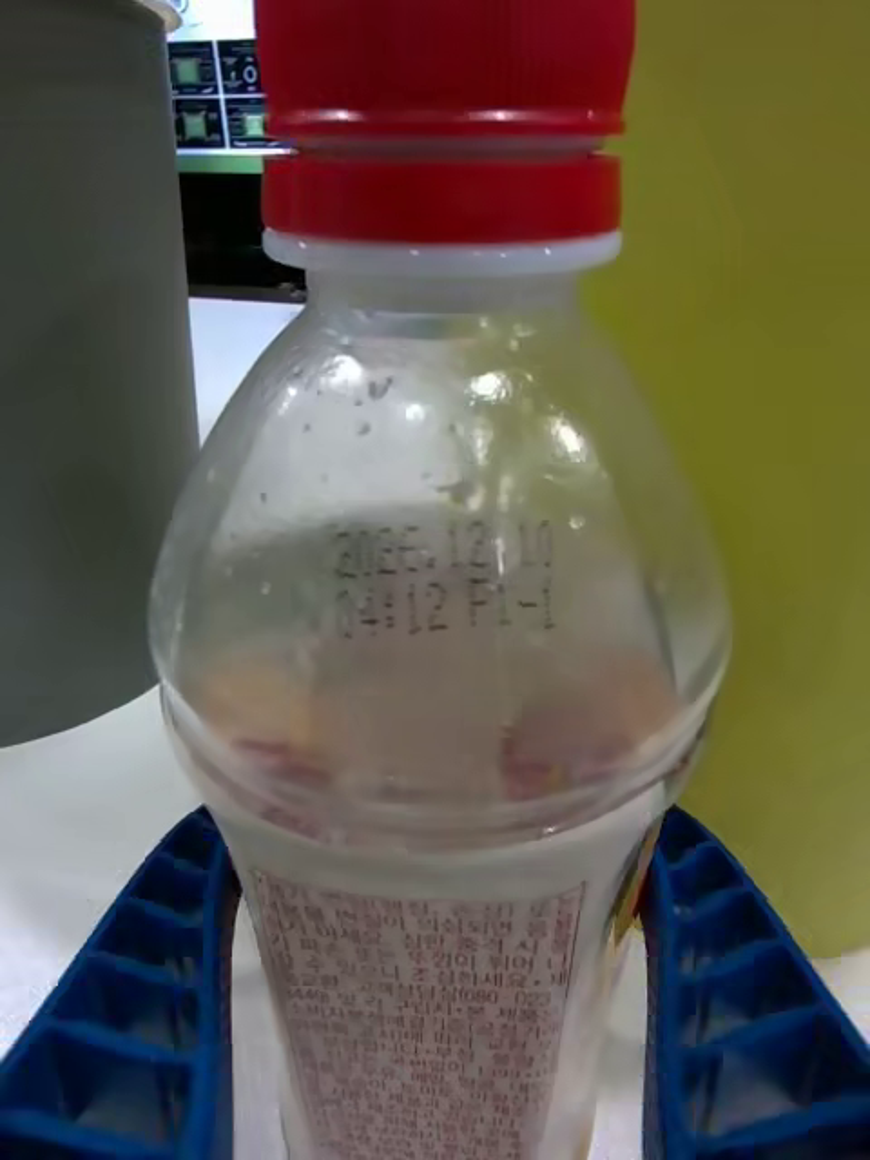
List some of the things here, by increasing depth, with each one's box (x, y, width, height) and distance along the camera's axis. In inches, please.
yellow-green cylinder: [589, 0, 281, 955], 4.1 in
gray cylindrical container: [0, 0, 196, 747], 8.9 in
computer monitor: [169, 0, 108, 172], 126.0 in

